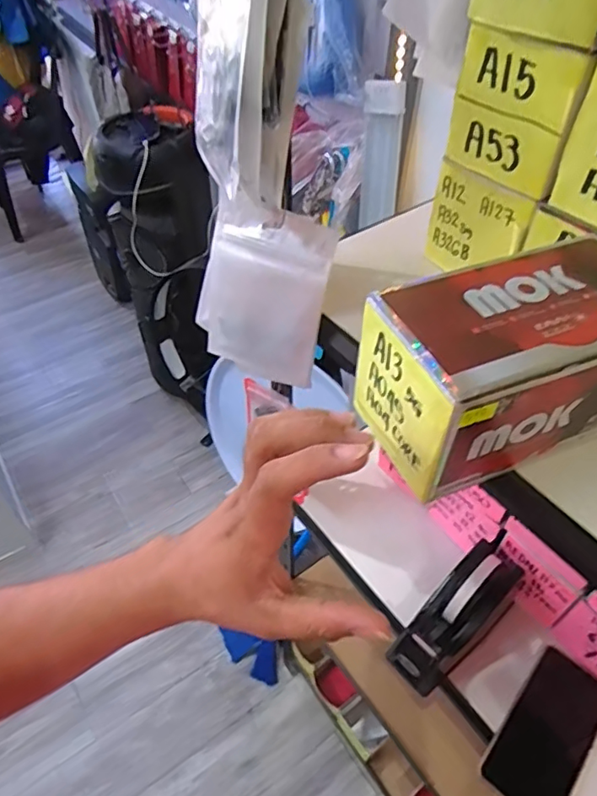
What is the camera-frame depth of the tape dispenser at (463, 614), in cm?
59.6
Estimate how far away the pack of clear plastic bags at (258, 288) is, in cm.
48.6
